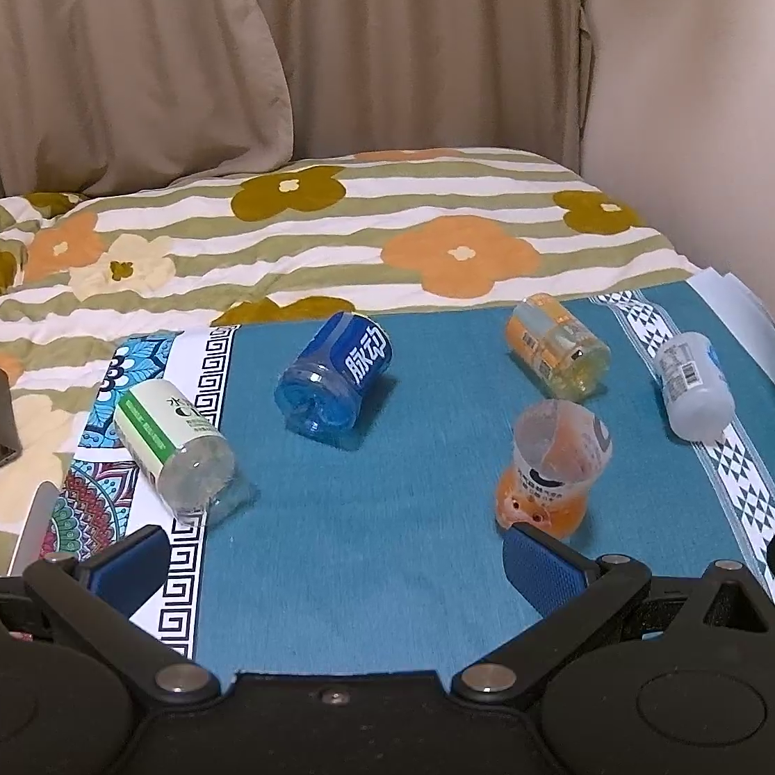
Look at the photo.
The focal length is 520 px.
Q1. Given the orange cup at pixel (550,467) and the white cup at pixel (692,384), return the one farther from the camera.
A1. white cup

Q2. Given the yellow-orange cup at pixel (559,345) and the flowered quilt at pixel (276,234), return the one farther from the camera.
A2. flowered quilt

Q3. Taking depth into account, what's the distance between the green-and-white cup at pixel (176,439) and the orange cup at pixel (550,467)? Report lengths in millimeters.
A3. 229

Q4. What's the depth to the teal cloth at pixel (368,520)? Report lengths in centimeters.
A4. 34.5

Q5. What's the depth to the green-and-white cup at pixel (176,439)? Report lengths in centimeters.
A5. 32.7

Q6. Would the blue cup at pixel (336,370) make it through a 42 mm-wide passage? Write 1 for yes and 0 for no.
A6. 0

